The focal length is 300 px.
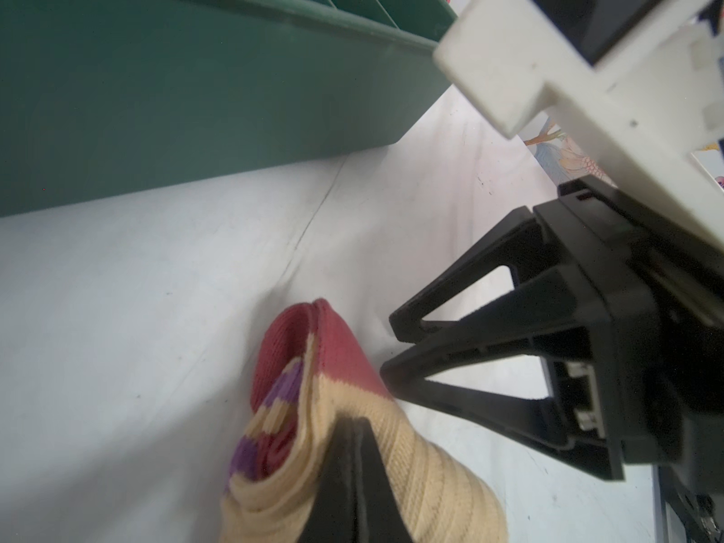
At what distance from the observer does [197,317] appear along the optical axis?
0.110 meters

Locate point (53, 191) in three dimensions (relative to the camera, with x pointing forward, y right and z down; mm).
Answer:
(91, -95, -23)

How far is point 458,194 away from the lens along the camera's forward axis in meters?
0.286

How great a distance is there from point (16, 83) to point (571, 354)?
0.484ft

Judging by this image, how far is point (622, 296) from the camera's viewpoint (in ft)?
0.254

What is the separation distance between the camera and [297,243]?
0.152m

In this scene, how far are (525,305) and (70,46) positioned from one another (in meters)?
0.129

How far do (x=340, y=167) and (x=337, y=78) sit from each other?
75 mm

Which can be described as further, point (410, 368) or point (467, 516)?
point (410, 368)

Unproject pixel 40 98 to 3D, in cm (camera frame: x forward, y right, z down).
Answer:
(6.8, -7.5, -3.8)

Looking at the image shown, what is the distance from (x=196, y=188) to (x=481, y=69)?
0.388 feet

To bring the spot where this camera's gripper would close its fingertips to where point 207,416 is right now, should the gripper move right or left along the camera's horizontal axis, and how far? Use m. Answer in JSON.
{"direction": "left", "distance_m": 0.048}

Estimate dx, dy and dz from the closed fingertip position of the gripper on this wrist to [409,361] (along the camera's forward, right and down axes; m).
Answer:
(0.024, 0.021, -0.017)

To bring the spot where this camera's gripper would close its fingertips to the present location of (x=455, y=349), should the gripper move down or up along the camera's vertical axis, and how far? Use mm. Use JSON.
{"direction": "up", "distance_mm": 24}

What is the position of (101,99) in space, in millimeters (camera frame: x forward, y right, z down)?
(76, -68, -42)

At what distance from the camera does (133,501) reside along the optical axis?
8.3 centimetres

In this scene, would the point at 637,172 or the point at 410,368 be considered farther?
the point at 410,368

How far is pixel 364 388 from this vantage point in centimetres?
10.1

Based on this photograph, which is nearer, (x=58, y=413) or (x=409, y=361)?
(x=58, y=413)

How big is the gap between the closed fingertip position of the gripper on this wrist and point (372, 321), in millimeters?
69

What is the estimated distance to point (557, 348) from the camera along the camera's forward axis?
0.088 meters

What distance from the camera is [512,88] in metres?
0.073

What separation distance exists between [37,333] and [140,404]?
33 millimetres

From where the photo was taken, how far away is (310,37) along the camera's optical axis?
0.099 m

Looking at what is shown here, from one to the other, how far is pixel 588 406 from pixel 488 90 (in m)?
0.094
